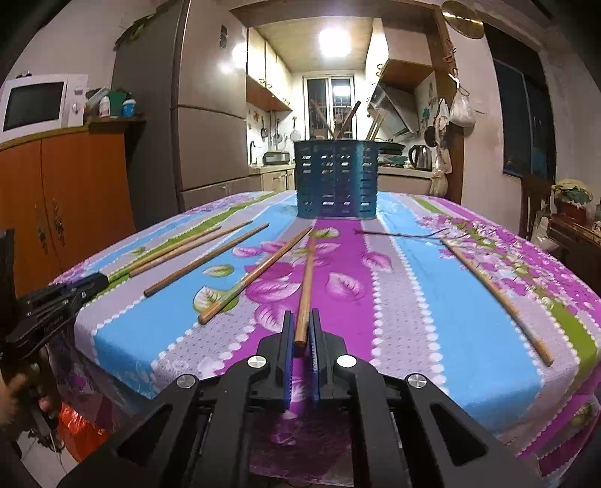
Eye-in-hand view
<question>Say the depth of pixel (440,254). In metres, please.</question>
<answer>Pixel (440,254) sits about 0.238 m away.</answer>
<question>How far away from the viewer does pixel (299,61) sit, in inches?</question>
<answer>The depth is 91.9 in.</answer>
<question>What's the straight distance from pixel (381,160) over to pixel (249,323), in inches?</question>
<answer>85.2 in</answer>
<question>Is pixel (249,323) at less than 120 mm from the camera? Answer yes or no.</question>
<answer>no</answer>
